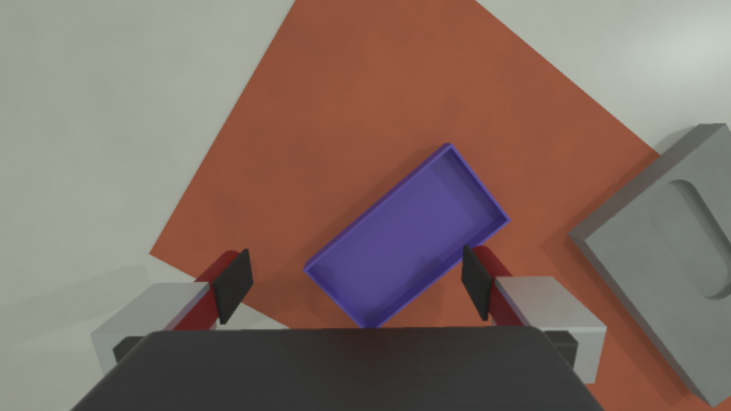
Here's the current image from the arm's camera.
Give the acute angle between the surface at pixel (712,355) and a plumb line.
Roughly 90°.
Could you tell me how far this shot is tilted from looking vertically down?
Roughly 13°.
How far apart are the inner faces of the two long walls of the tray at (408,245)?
Roughly 58 millimetres.
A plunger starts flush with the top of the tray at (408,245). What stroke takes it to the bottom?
Roughly 10 millimetres.
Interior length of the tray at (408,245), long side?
Roughly 112 millimetres.
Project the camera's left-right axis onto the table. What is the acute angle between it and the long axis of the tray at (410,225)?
Roughly 41°.
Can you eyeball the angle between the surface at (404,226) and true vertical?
Roughly 90°.
